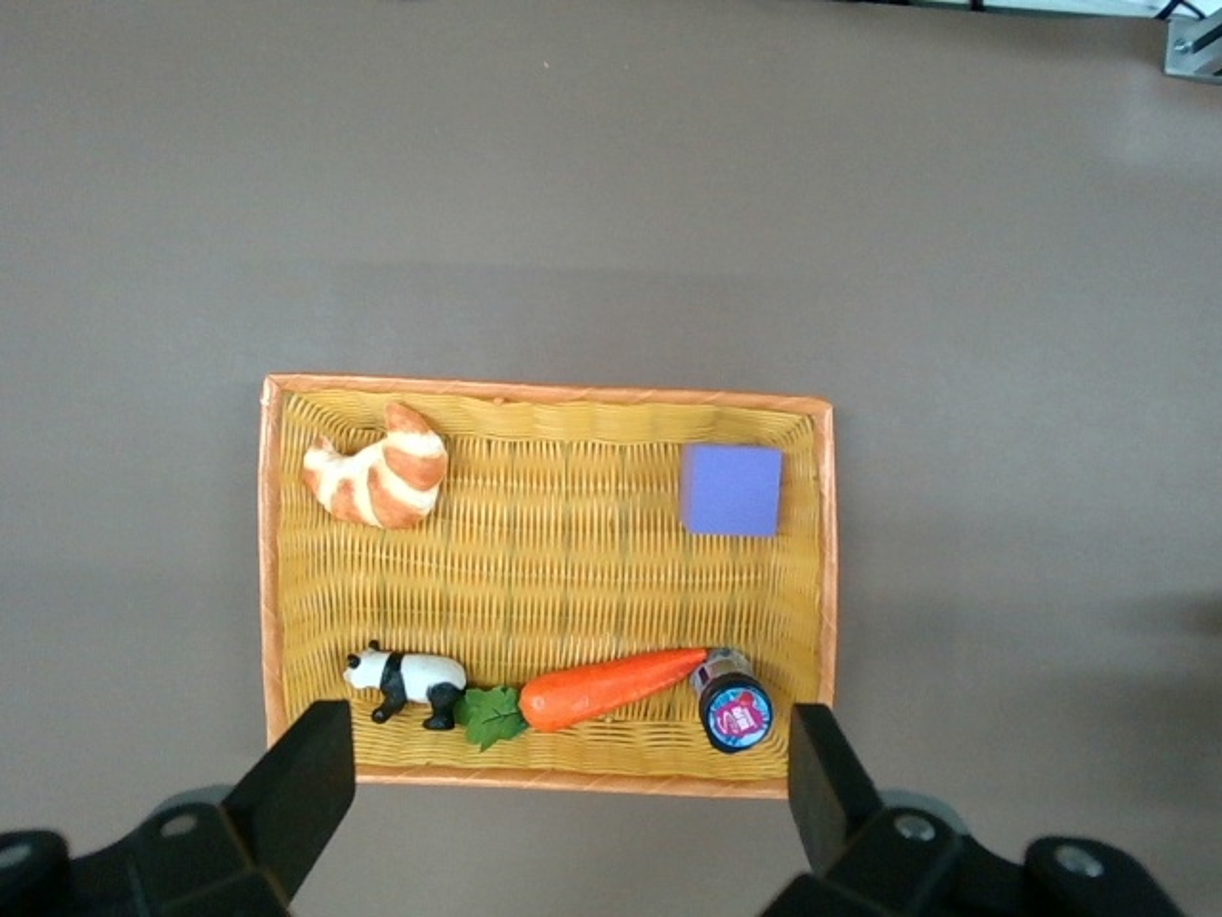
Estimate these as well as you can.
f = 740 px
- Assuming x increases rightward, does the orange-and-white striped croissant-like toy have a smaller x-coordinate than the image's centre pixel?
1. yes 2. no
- 1
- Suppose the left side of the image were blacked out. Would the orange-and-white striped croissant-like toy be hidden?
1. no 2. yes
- 2
